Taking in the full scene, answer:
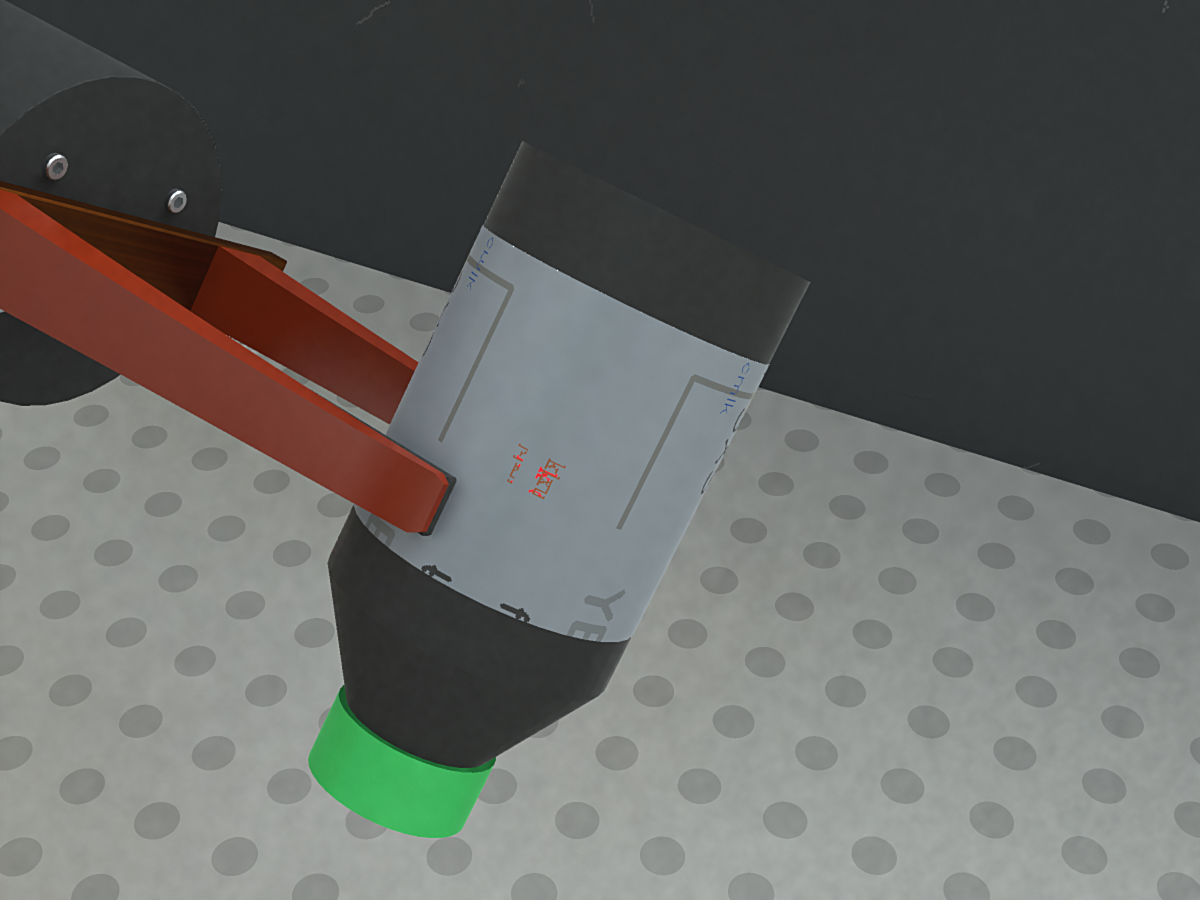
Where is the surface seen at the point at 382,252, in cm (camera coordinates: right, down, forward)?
(-8.7, -7.9, 61.7)

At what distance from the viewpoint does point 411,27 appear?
1.788 feet

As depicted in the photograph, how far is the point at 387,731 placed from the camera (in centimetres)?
25.7

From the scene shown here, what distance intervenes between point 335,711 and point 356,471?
0.162 feet

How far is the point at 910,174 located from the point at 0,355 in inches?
11.67

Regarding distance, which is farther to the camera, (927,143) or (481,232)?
(927,143)

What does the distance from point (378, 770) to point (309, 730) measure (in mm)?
199

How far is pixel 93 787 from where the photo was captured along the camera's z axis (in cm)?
43.2

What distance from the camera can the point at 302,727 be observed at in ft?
1.475

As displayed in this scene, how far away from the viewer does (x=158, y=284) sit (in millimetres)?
319

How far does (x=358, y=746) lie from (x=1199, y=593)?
334mm

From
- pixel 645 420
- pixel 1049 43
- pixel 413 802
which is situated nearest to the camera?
pixel 645 420

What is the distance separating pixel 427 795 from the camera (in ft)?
0.849

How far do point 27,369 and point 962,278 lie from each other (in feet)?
1.012

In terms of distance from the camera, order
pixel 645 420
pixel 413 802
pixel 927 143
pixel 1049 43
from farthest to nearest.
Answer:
pixel 927 143 → pixel 1049 43 → pixel 413 802 → pixel 645 420

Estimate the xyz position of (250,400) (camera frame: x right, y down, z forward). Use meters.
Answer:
(-0.055, -0.008, 0.244)

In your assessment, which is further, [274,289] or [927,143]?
[927,143]

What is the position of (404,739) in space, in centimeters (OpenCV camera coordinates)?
(-3.2, 4.8, 25.6)

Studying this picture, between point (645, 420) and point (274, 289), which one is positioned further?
point (274, 289)

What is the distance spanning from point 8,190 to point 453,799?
13.3 centimetres

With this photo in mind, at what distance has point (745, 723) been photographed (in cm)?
45.4

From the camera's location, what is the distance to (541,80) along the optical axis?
21.02 inches

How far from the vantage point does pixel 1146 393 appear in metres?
0.502
